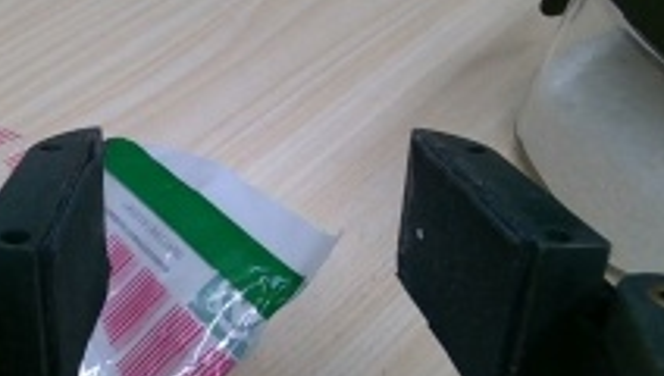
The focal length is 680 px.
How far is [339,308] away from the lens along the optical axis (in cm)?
19.4

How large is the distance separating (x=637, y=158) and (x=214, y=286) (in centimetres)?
11.9

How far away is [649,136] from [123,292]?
13.8cm

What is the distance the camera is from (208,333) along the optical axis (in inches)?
5.36

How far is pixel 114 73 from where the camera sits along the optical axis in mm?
243

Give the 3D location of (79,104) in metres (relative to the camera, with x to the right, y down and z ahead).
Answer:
(-0.090, -0.030, 0.231)

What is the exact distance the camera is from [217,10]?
10.76 inches

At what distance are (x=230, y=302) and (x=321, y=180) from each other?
0.090 metres

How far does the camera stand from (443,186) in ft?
0.326

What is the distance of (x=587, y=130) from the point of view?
0.205 m

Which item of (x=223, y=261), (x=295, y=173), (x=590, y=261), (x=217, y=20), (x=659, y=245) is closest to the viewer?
(x=590, y=261)

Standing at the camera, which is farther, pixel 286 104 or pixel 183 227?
pixel 286 104

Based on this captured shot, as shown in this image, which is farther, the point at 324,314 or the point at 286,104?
the point at 286,104

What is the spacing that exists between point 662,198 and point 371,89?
0.101m

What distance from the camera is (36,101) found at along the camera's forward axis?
0.230 metres

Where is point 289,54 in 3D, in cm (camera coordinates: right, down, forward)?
(-1.7, -5.1, 26.0)

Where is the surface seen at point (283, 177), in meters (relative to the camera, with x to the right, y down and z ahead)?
(-0.016, -0.004, 0.222)

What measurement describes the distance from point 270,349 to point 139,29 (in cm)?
14.5

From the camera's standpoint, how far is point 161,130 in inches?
8.99

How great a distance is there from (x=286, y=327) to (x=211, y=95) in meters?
0.095

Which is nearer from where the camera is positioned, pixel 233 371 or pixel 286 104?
pixel 233 371

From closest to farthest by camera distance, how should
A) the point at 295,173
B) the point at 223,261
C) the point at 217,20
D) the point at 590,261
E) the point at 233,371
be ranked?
the point at 590,261, the point at 223,261, the point at 233,371, the point at 295,173, the point at 217,20

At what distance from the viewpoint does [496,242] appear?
0.086 metres
